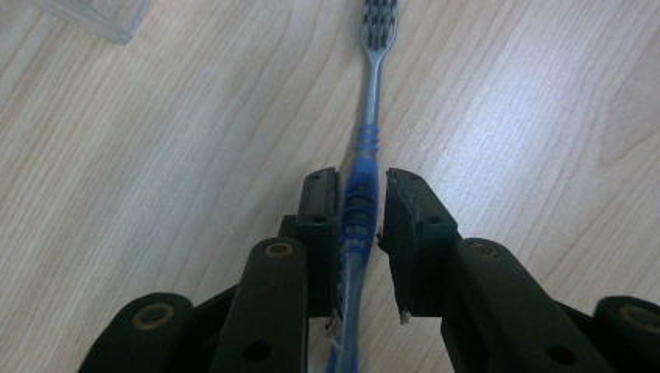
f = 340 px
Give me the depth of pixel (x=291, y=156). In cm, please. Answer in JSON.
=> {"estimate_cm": 12.9}
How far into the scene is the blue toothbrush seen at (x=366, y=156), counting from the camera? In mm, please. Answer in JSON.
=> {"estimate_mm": 115}
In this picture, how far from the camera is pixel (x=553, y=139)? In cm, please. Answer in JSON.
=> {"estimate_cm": 12.5}
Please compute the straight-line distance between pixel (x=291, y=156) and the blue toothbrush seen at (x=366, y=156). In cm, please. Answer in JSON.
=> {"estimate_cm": 3.0}
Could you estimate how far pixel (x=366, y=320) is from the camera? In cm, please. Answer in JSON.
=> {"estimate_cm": 12.9}
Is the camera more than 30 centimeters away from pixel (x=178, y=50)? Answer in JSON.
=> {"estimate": false}
